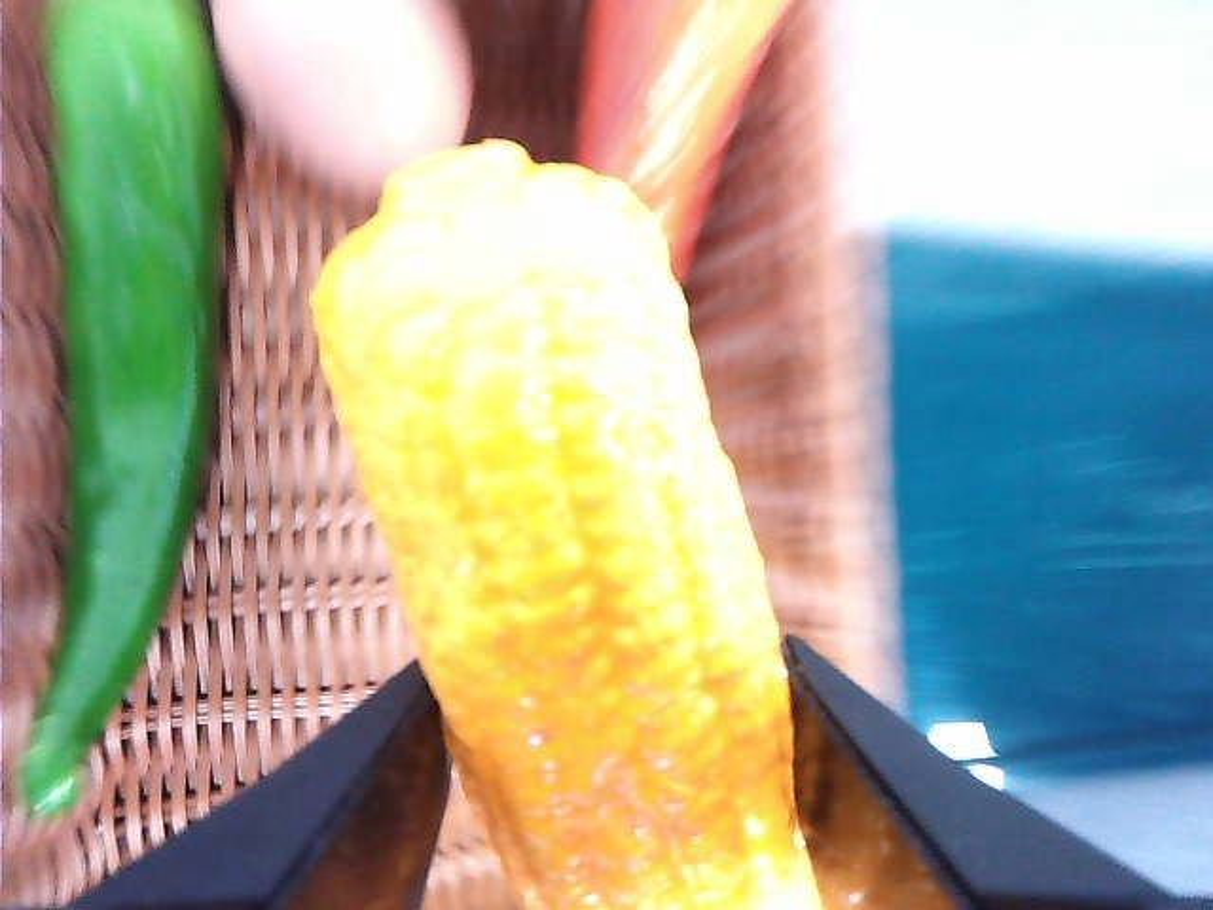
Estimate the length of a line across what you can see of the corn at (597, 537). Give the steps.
Real span: about 3.9 cm
Endpoints: (405, 595), (739, 496)
Apparent span = sqrt((739 - 405)^2 + (595 - 496)^2) = 348 px
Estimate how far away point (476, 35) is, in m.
0.211
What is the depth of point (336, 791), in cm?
8.2
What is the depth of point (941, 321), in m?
0.265
